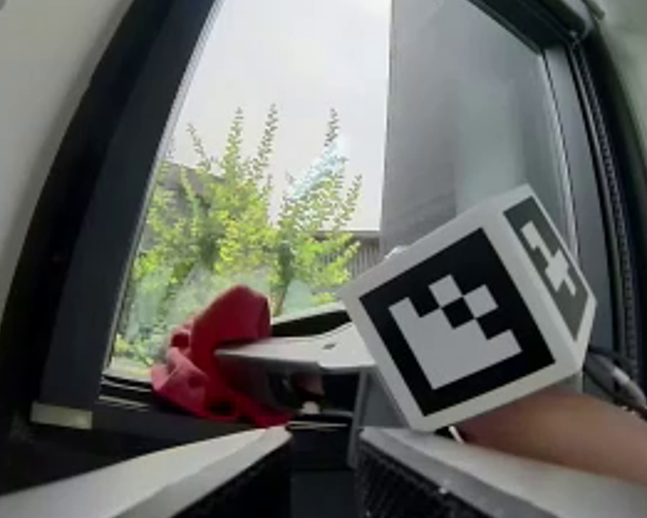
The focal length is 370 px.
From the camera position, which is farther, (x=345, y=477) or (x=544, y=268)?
(x=345, y=477)

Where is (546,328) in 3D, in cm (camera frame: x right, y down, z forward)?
(7.1, 2.3, 10.8)

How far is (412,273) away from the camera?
4.96 inches

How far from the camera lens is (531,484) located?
0.068m

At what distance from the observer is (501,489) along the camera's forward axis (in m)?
0.067

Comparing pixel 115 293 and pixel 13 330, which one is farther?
pixel 115 293

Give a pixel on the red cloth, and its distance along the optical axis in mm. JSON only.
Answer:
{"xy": [209, 355], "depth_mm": 223}

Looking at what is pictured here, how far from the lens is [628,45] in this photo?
57.8 cm

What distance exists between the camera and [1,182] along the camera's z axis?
0.110m

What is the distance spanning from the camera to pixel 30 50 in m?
0.099

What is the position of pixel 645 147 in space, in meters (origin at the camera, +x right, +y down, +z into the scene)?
(0.585, -0.197, 0.539)

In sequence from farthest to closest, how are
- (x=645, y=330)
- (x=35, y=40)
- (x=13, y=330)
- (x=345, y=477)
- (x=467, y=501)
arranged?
(x=645, y=330) → (x=345, y=477) → (x=13, y=330) → (x=35, y=40) → (x=467, y=501)

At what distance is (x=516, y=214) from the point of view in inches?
4.82

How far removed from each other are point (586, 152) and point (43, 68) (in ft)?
2.488

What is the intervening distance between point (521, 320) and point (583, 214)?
0.608m

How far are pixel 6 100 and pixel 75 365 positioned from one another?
0.441 feet

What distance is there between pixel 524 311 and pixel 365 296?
54 mm

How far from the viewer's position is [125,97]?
207 millimetres
